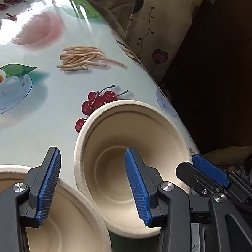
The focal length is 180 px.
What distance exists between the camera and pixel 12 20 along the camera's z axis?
207 millimetres

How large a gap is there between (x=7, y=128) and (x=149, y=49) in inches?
14.82

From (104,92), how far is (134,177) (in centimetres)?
15.2

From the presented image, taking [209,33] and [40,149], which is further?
[209,33]

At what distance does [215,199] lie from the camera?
0.074 meters

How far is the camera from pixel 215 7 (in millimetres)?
618

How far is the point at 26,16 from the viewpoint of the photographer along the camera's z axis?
21.9 centimetres

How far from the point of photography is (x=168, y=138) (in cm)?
20.3

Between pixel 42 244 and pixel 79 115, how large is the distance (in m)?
0.149

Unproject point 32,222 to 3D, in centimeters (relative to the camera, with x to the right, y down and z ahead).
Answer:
(-3.8, 4.3, 6.3)

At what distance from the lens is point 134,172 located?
0.100 m

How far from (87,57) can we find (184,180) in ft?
0.647

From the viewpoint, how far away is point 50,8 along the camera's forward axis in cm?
24.0

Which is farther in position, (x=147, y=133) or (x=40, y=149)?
(x=147, y=133)

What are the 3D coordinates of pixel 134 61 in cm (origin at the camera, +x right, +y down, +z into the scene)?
(1.5, -9.9, 27.3)

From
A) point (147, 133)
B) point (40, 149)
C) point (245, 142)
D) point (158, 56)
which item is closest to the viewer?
point (40, 149)

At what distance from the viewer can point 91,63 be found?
0.772 feet
